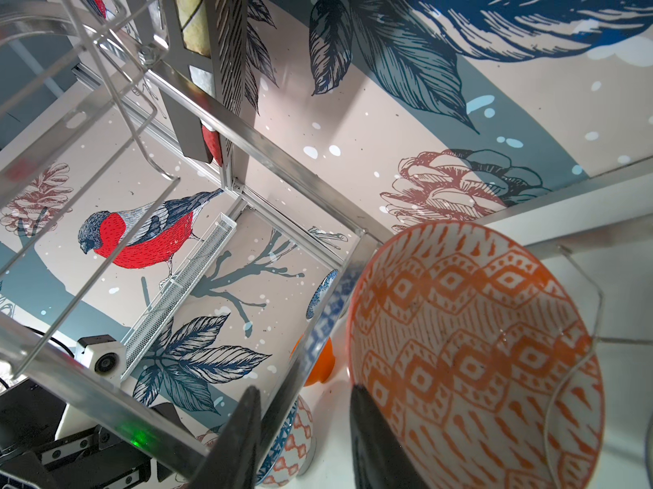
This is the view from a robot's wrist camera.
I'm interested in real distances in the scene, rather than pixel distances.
The direct distance between point 452,151 and point 307,144 works out to 0.257 m.
Of point 358,38 and point 307,144, the one sitting further away is point 307,144.
Of point 452,151 and point 257,344, the more remote from the camera is point 257,344.
The distance from the camera to point 175,170 comes out to 0.789 m.
Point 502,209 appears at a camera distance of 0.377 m.
From where the picture was taken, point 365,82 is about 0.346 m away.
